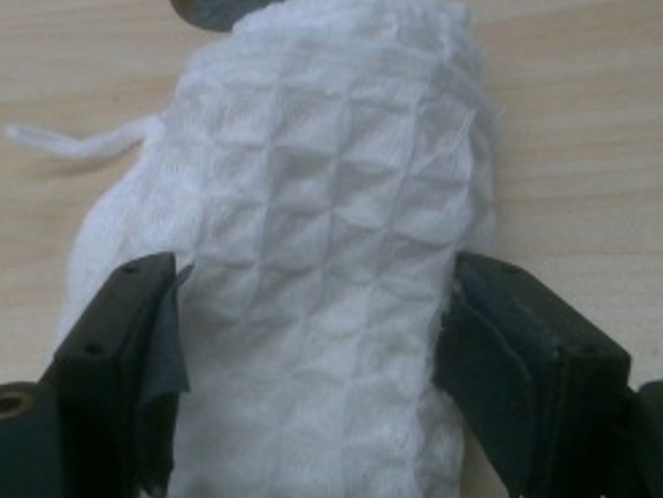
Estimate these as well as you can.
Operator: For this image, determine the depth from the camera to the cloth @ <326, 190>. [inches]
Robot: 3.6
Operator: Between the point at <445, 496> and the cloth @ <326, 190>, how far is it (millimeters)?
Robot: 49
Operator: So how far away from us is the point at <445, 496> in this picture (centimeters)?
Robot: 8.8
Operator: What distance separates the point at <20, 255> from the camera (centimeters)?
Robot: 15.5
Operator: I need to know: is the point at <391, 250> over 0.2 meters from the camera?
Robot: No.
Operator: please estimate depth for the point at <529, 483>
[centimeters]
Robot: 7.5
